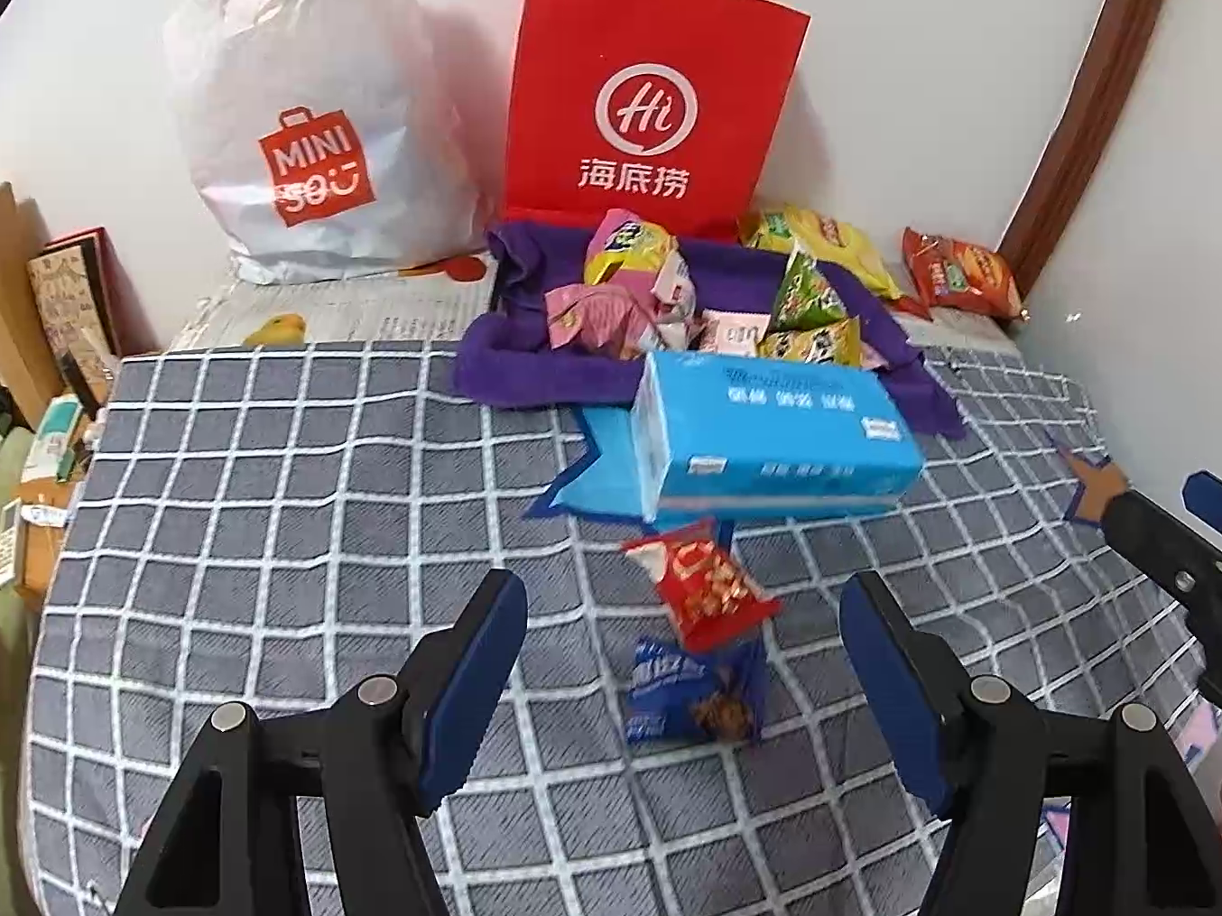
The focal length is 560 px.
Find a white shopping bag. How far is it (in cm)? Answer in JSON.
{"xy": [310, 96], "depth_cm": 27.4}
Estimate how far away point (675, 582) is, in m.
0.26
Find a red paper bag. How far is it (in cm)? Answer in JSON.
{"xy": [650, 87], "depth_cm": 38.6}
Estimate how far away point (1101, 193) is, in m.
0.54
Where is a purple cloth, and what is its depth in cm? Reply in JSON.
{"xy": [504, 365], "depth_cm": 31.2}
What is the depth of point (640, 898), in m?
0.16
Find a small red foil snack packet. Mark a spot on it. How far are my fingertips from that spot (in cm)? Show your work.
Where the fingertips would meet: pixel (681, 579), depth ≈ 13.1 cm
Small red foil snack packet: pixel (710, 592), depth ≈ 25.1 cm
Forward = object depth − fingertip depth = 25.1 − 13.1 = 12.0 cm
Right of the fingertips ≈ 1.3 cm
Down from the fingertips ≈ 3.8 cm
Distance = √(forward² + right² + down²) = √(12.0² + 1.3² + 3.8²) = 12.7 cm
